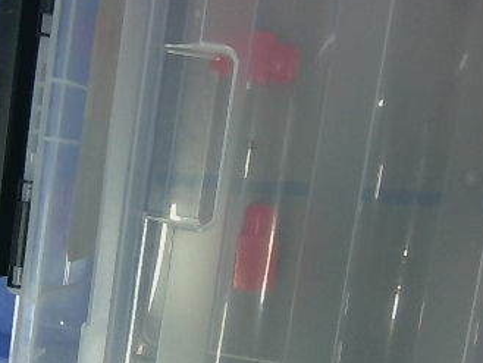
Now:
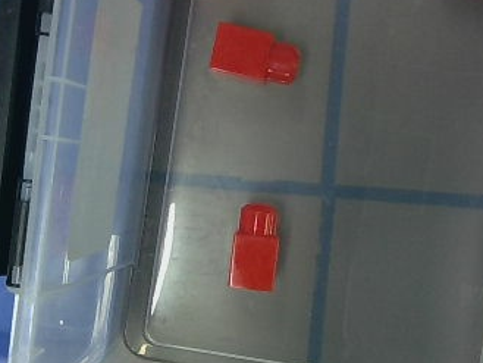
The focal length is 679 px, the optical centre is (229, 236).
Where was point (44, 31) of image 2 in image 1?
[45, 32]
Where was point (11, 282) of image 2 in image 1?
[11, 283]
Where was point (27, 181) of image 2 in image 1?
[27, 182]
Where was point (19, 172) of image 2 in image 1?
[20, 173]
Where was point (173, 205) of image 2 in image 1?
[175, 205]
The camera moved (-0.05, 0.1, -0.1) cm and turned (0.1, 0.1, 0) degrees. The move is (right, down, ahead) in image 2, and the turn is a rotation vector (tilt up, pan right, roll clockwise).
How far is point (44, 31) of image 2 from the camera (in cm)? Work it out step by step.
Same point in image 1: (45, 32)
Lens distortion: small
Corrected for the turn = (45, 32) rotated by (-0.1, -0.1, 0) degrees = (44, 33)
Parallax in y = 33 - 31 = 2 px, too small to triangulate
Depth by eye ≈ 32.6 cm
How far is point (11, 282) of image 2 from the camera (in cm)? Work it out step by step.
Same point in image 1: (11, 283)
Lens distortion: small
Corrected for the turn = (11, 283) rotated by (-0.1, -0.1, 0) degrees = (10, 284)
Parallax in y = 284 - 282 = 2 px, too small to triangulate
Depth by eye ≈ 34.2 cm
